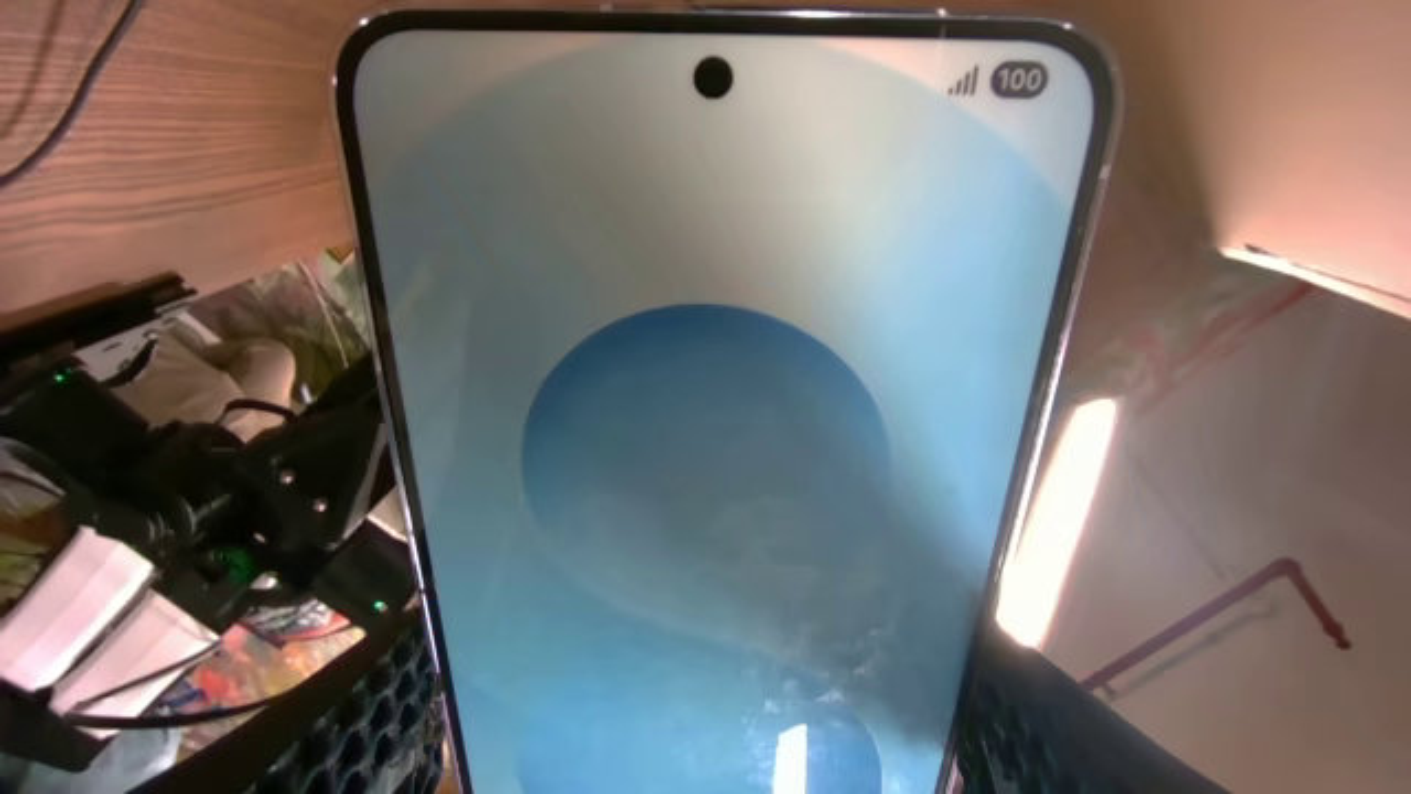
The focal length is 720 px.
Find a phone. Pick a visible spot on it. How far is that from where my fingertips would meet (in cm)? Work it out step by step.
Where the fingertips would meet: pixel (699, 652), depth ≈ 9.5 cm
Phone: pixel (722, 219), depth ≈ 6.8 cm
Forward = object depth − fingertip depth = 6.8 − 9.5 = -2.7 cm
Right of the fingertips ≈ 0.2 cm
Down from the fingertips ≈ -5.1 cm
Total distance = √(forward² + right² + down²) = √((-2.7)² + 0.2² + (-5.1)²) = 5.8 cm
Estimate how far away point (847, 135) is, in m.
0.06
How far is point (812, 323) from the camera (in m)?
0.07
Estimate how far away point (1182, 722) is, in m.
2.13
